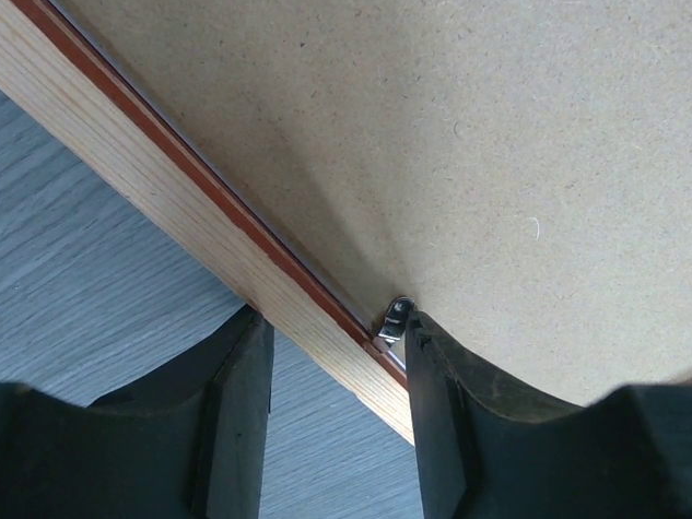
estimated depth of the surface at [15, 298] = 13.8 cm
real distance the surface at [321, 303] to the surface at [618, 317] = 10.7 cm
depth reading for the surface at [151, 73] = 10.3 cm
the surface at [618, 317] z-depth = 16.5 cm
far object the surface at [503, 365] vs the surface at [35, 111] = the surface at [503, 365]
